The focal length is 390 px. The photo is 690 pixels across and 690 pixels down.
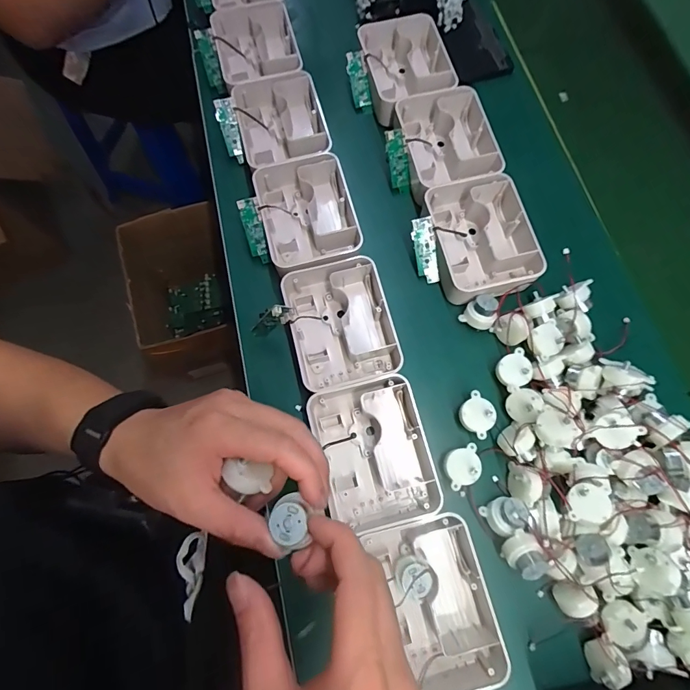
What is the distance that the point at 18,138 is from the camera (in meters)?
1.066

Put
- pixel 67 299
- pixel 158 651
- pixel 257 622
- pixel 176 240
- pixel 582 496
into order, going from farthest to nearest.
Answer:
1. pixel 67 299
2. pixel 176 240
3. pixel 158 651
4. pixel 582 496
5. pixel 257 622

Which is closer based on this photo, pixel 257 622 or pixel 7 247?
pixel 257 622

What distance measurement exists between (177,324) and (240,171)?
27.96 inches

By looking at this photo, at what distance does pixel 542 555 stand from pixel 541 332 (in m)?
0.203

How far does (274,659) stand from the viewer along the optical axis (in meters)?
0.186

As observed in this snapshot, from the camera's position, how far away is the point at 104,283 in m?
1.141

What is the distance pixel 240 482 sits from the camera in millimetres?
246

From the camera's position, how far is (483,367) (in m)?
0.418

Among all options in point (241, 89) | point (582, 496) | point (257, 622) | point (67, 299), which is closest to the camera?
point (257, 622)

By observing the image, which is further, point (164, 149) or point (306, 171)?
point (164, 149)

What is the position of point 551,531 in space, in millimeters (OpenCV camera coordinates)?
(178, 161, 337)

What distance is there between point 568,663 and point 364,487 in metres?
0.220

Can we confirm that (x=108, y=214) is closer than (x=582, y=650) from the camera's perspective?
No

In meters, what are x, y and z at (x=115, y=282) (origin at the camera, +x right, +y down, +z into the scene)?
(-0.670, -0.181, 1.144)

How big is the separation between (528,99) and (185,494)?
586 millimetres

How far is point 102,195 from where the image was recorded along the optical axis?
4.076ft

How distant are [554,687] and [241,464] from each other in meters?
0.328

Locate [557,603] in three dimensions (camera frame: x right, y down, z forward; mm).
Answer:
(182, 221, 335)

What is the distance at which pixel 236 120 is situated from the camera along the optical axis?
1.548 ft

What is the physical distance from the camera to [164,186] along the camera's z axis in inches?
49.12

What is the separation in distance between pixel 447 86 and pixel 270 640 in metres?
0.560

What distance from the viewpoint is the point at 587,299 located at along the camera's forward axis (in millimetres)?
402
